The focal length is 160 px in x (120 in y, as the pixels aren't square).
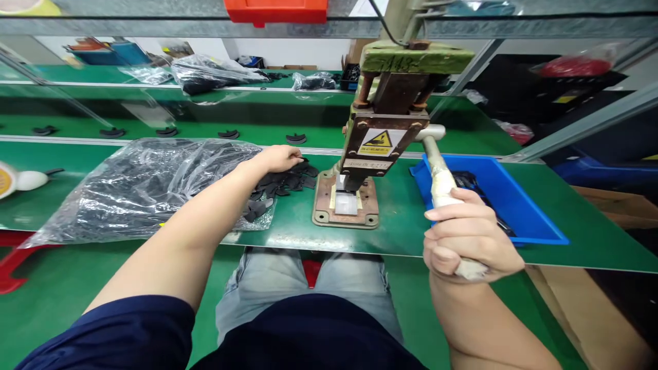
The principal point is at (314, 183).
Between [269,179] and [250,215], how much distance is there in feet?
0.50

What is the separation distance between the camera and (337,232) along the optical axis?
1.337 feet

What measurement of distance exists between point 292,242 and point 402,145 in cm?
34.7

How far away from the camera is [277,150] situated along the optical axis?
0.38 meters

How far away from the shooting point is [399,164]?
55.6cm

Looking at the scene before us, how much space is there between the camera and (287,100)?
1.08 metres

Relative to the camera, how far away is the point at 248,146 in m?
0.55

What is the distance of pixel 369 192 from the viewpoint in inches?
17.78

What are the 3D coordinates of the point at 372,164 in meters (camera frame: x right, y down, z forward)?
(0.093, -0.041, 0.261)

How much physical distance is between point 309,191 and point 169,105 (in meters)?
2.31

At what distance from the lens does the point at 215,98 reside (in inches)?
41.29

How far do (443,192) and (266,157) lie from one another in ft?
1.03

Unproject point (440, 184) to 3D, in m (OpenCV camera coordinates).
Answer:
(0.162, 0.001, 0.209)

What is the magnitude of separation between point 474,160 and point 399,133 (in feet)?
1.85

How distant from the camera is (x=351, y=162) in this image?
260 millimetres

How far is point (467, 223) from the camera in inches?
6.33

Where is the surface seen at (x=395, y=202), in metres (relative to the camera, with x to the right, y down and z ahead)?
(0.237, 0.071, 0.473)

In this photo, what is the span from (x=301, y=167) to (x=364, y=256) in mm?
437
